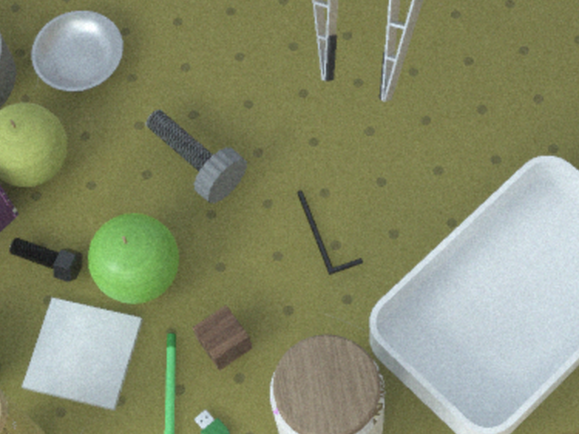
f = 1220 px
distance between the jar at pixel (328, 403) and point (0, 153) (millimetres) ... 365
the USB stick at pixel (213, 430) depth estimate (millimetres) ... 974
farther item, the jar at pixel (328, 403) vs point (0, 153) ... point (0, 153)
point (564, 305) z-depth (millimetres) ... 1006
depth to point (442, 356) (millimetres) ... 994
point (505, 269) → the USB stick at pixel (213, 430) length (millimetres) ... 275
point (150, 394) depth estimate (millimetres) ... 998
